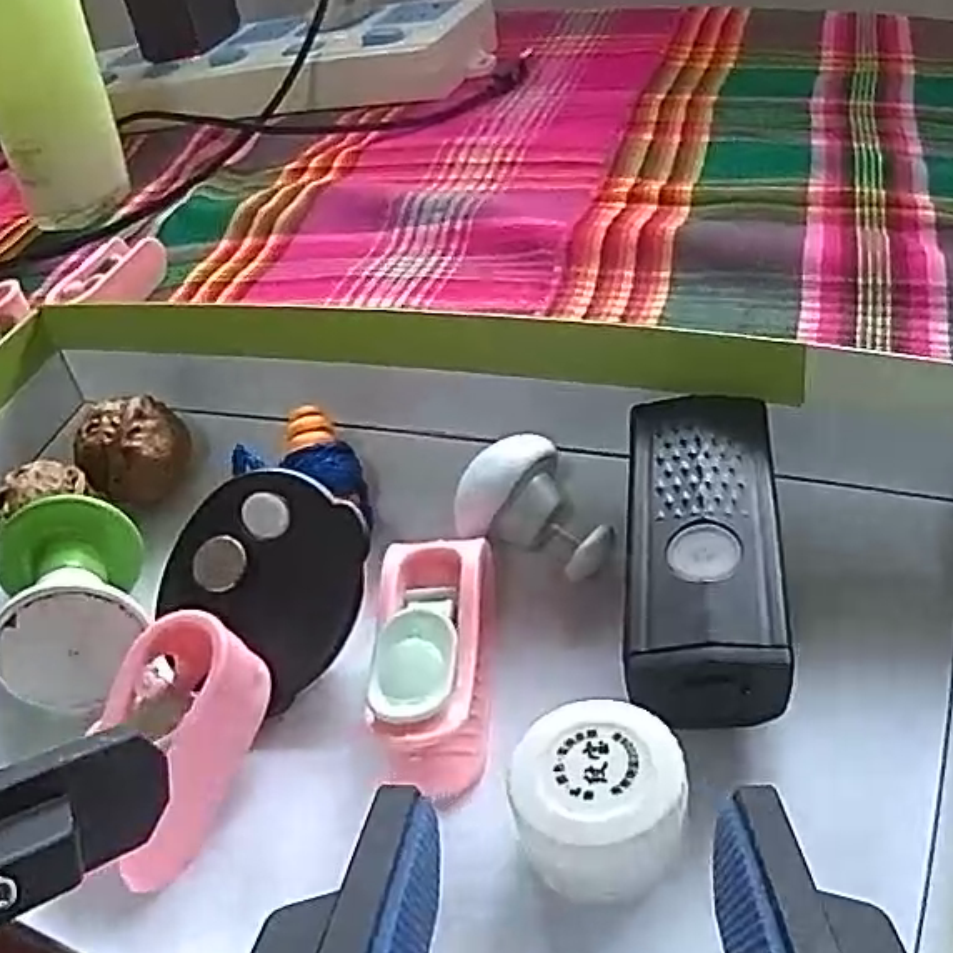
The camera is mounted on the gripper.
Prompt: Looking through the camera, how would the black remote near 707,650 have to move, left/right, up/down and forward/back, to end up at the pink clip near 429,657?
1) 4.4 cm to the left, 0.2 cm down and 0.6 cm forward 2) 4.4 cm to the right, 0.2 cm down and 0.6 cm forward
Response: 1

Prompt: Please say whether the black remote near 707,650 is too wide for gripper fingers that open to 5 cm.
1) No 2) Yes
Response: 1

